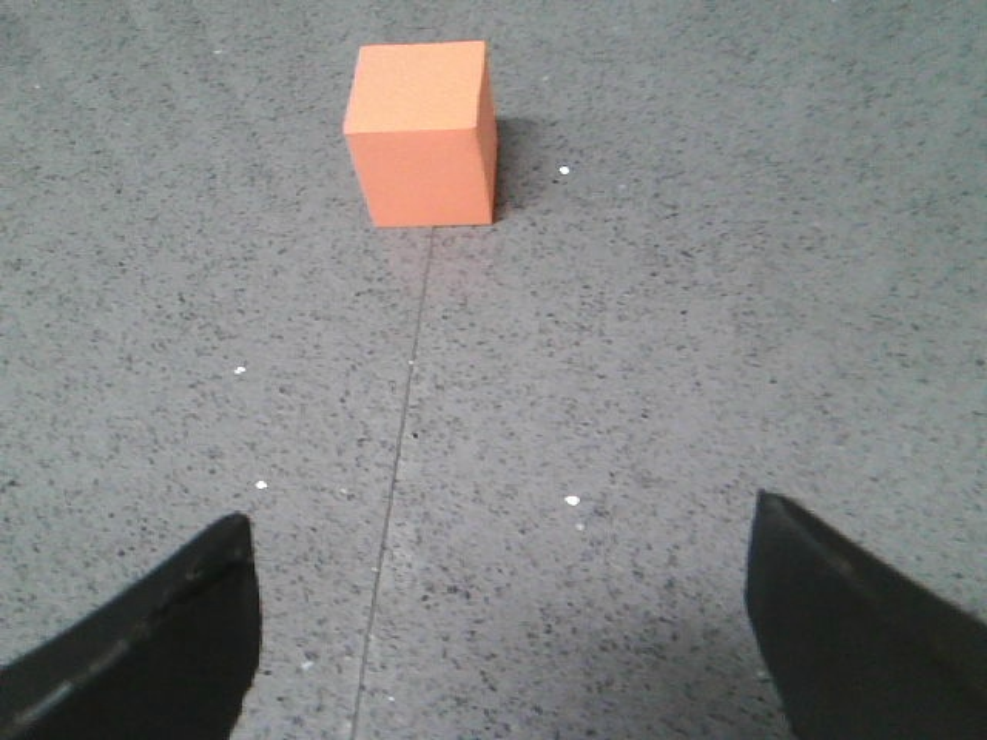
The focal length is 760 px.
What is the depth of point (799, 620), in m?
0.098
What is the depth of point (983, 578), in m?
0.270
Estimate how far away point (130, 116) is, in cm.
44.7
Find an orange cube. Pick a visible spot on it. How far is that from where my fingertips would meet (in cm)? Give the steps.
Where the fingertips would meet: pixel (508, 560), depth ≈ 11.7 cm
Orange cube: pixel (420, 130), depth ≈ 33.1 cm
Ahead = object depth - fingertip depth = 33.1 - 11.7 = 21.4 cm
Right of the fingertips ≈ -3.3 cm
Down from the fingertips ≈ -12.8 cm
Straight-line distance = √(ahead² + right² + down²) = √(21.4² + (-3.3)² + (-12.8)²) = 25.2 cm
